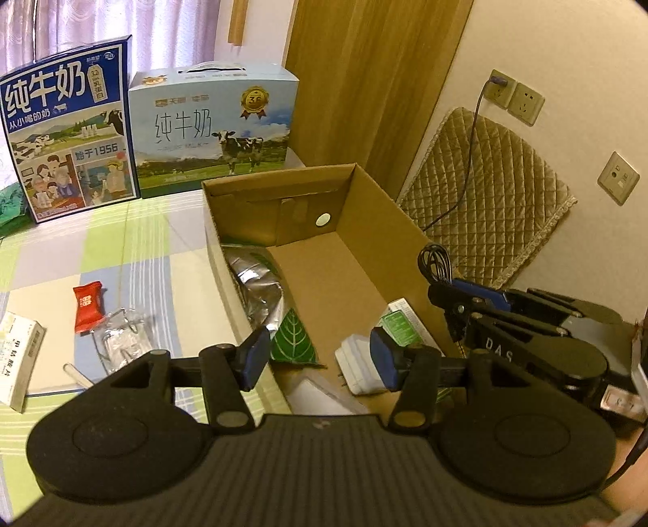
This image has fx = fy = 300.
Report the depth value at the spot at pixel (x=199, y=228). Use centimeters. Roughly 44.2 cm from the viewpoint.
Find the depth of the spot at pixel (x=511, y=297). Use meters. It's 0.187 m away.
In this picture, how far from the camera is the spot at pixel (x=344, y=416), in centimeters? The depth is 6.2 cm.
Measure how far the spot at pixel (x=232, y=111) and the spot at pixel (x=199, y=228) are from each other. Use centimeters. approx 19.2 cm
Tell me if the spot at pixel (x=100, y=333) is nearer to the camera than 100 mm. nope
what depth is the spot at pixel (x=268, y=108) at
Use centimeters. Roughly 44.4 cm from the viewpoint.
